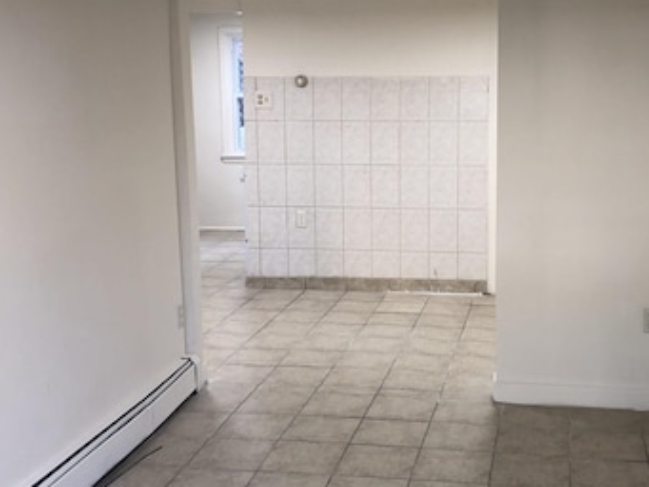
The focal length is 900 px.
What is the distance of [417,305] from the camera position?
6.06 m

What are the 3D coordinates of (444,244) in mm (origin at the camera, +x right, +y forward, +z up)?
(851, 6303, -6)

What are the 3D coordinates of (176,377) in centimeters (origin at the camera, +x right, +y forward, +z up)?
(-68, 420, -62)

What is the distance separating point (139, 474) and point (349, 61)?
11.7 feet

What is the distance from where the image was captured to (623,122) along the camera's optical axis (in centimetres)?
382

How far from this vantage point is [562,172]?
3905 mm

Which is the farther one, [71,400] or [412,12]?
[412,12]

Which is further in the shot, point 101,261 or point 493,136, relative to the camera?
point 493,136

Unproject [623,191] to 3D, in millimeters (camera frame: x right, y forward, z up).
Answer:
(1317, 3859, 231)

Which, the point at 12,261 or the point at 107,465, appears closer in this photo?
the point at 12,261

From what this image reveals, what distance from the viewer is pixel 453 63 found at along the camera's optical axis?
6.08 meters

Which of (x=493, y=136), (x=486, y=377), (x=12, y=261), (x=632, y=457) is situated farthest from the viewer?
(x=493, y=136)

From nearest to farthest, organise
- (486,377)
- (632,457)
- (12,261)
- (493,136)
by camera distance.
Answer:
(12,261) < (632,457) < (486,377) < (493,136)

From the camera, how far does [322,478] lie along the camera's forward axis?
3.43 meters

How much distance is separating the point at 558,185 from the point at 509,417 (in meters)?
1.06

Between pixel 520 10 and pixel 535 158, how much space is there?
2.13ft

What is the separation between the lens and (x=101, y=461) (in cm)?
349

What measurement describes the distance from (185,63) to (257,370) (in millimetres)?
1621

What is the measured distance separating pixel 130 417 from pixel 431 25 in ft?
11.7

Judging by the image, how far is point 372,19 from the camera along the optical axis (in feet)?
20.2

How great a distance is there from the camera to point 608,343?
399 cm

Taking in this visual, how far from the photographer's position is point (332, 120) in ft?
20.8

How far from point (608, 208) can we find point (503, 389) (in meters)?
0.97
